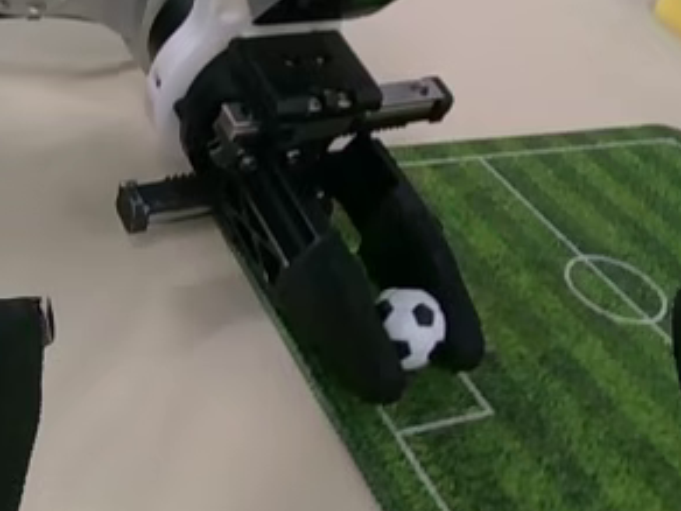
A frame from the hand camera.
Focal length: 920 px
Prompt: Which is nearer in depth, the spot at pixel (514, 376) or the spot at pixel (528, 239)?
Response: the spot at pixel (514, 376)

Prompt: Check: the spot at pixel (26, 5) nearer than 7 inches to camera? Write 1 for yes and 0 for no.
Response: 0

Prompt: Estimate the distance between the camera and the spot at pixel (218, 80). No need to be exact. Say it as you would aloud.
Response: ten inches

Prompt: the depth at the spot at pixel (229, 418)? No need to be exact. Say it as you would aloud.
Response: nine inches

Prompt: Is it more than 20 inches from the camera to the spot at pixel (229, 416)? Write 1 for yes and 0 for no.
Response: 0

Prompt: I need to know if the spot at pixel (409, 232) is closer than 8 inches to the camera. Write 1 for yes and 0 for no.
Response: 0

